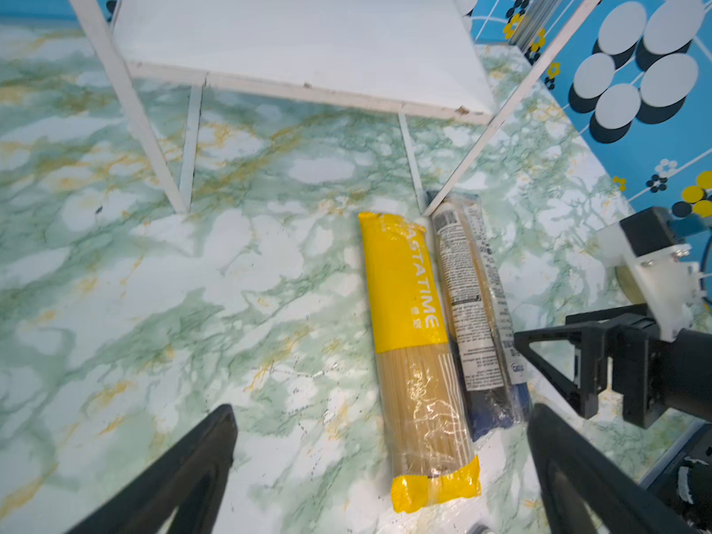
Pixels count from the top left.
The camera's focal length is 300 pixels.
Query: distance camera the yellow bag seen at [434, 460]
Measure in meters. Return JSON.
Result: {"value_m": 0.254}
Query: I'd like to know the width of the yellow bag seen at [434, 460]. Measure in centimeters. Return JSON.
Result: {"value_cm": 7.6}
